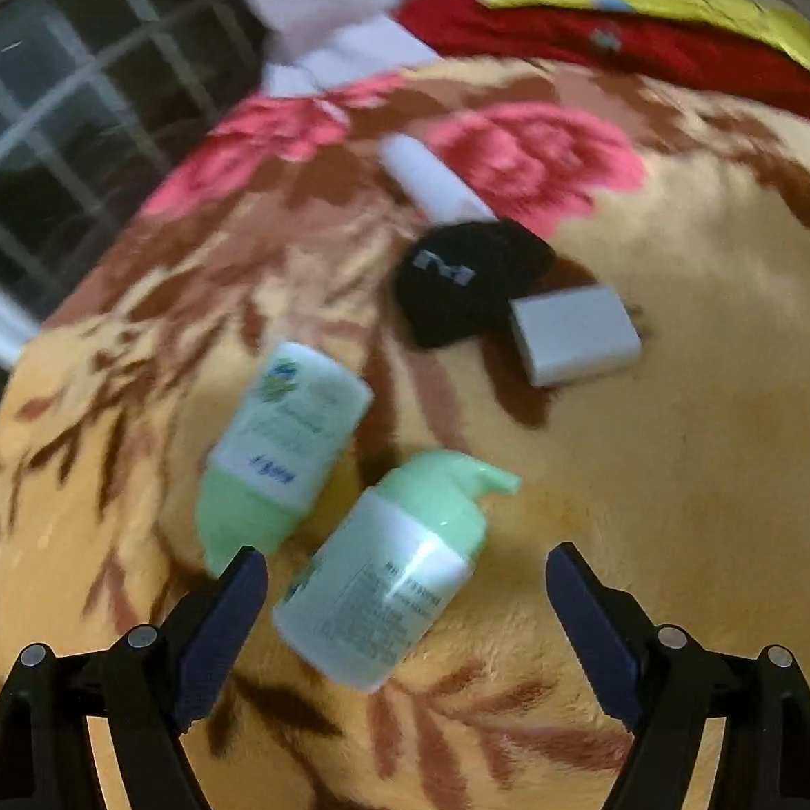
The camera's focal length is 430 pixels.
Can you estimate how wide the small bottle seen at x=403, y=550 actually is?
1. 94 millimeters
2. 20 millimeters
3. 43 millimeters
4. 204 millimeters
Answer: 3
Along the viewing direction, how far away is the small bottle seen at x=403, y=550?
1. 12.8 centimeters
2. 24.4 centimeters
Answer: 1
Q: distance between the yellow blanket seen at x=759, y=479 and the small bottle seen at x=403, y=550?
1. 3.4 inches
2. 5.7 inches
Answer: 2
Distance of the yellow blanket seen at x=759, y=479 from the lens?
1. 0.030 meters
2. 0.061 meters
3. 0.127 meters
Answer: 3
